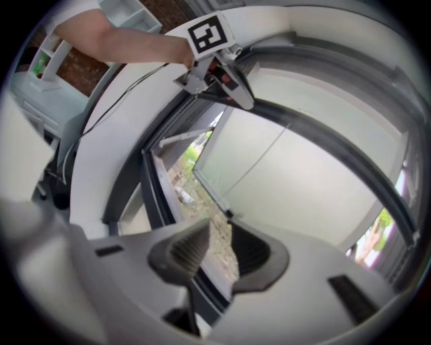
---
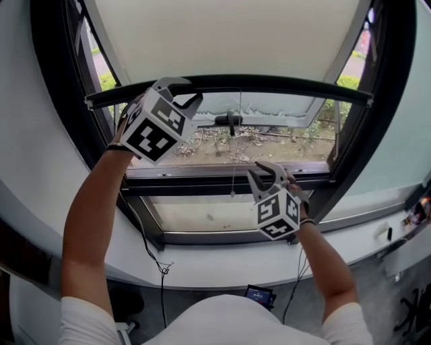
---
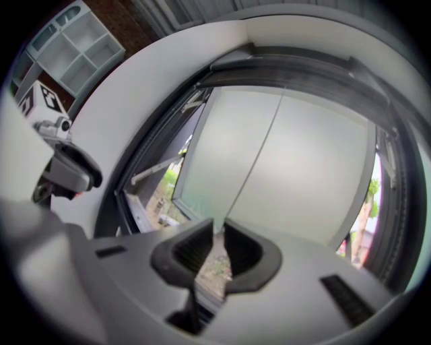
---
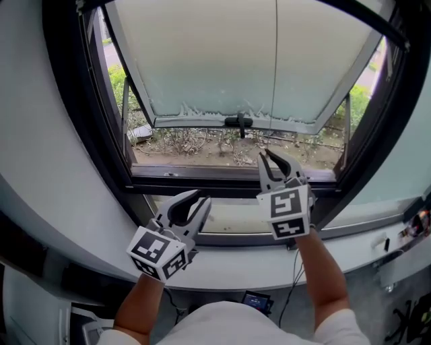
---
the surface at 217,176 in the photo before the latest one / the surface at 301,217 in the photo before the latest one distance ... 39.0cm
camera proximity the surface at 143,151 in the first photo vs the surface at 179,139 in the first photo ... The surface at 143,151 in the first photo
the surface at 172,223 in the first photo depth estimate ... 21.2cm
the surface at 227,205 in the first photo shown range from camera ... 48.7cm
